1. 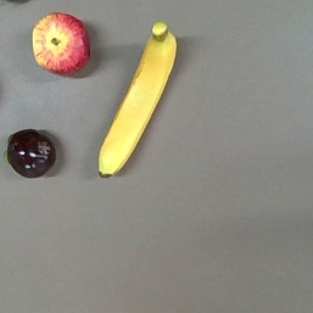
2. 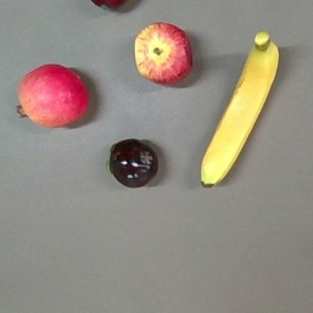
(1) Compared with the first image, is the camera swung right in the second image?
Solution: No
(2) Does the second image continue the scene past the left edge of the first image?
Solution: Yes
